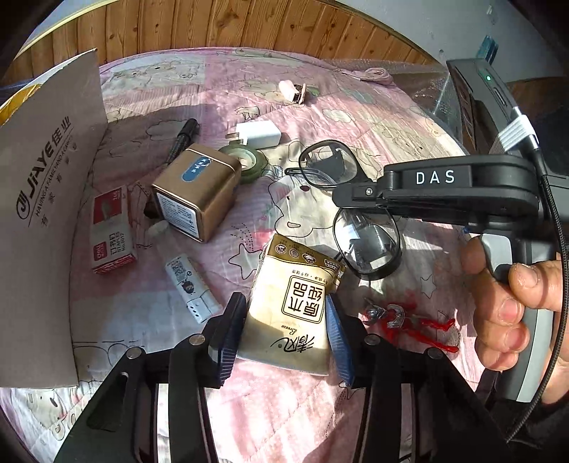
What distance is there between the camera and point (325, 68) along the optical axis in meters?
0.49

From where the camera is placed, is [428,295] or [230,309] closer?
[230,309]

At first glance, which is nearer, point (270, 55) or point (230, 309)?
point (230, 309)

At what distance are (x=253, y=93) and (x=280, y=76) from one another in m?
0.14

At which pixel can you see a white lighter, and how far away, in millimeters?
(192, 286), 134 millimeters

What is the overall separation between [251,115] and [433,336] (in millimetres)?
340

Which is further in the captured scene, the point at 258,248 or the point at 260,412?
the point at 258,248

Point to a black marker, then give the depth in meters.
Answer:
(181,141), 0.192 meters

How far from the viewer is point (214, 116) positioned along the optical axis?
0.24 meters

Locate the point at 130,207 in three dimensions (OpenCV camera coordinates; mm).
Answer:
(-133, -29, 153)

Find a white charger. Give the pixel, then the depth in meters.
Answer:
[257,133], 0.213 meters

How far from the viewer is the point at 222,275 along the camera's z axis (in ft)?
0.49

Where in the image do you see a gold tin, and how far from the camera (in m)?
(197, 194), 0.126 m

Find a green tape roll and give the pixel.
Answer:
(245, 162)

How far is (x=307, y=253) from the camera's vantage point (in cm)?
12.4

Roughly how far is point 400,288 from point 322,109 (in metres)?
0.30

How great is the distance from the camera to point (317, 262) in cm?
12.3

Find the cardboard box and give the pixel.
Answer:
[42,199]

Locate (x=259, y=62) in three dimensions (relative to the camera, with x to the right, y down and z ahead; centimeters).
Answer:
(-6.0, -42.7, 39.3)

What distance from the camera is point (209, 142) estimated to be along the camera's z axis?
0.21 meters

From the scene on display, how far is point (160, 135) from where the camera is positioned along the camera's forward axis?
20.3cm

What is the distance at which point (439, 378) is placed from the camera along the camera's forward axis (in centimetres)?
4.9

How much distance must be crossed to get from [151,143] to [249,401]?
0.26 meters
